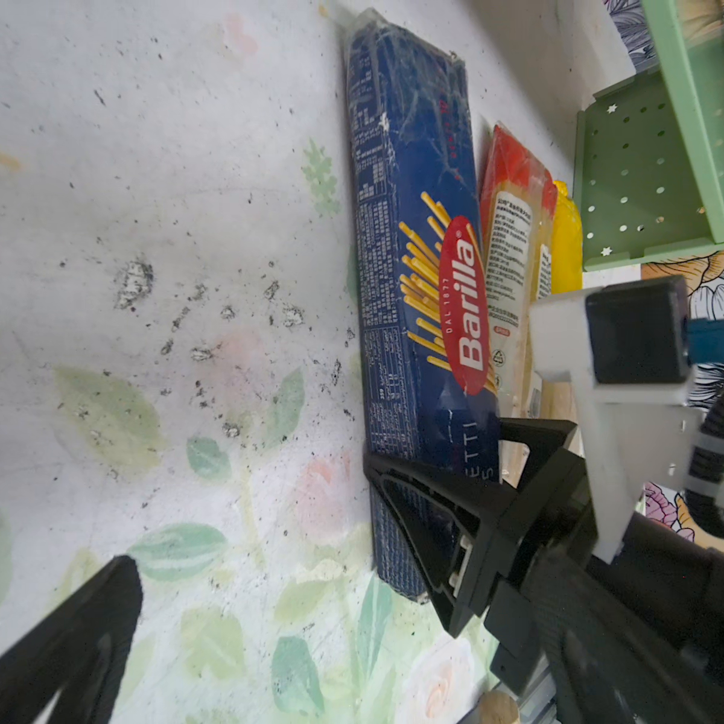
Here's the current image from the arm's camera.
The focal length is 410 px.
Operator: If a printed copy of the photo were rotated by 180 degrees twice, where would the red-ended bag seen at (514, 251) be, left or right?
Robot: right
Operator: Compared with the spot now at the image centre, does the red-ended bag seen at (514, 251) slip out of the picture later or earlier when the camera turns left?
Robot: earlier
